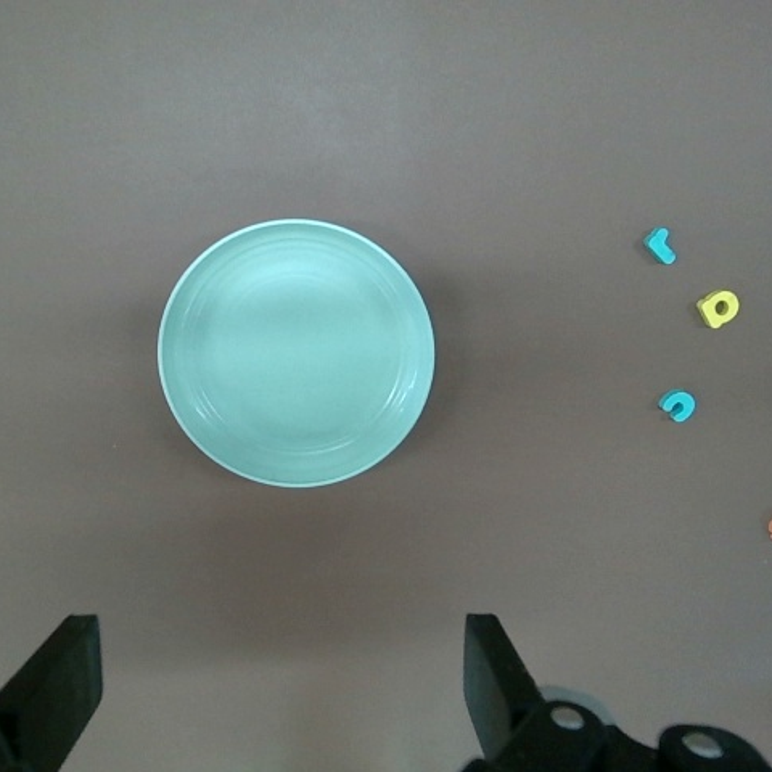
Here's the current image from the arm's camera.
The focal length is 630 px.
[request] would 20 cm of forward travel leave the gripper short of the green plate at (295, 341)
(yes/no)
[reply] Yes.
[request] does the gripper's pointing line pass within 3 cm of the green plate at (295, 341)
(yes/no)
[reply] No.
